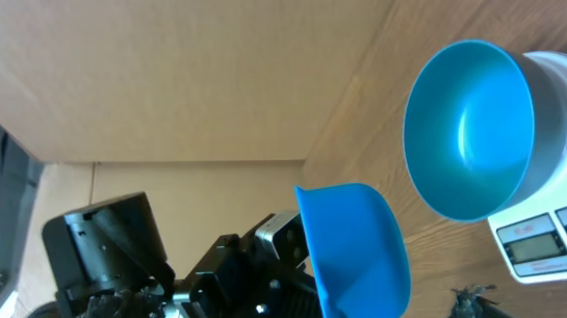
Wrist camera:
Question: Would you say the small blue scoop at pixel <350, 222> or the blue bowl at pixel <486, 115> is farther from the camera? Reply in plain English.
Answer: The blue bowl is the farther one.

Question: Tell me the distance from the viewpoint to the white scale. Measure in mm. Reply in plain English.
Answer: That's 307 millimeters.

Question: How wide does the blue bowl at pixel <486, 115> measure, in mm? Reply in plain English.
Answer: The blue bowl at pixel <486, 115>: about 160 millimeters.

